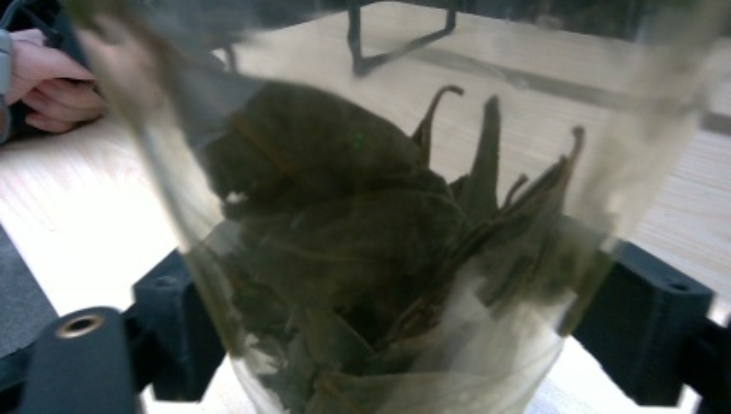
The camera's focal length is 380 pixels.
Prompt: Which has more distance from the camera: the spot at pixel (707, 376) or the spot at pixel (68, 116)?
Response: The spot at pixel (68, 116).

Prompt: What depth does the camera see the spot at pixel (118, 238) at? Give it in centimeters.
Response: 19.9 centimetres.

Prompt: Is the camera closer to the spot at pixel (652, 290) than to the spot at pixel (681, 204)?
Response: Yes.

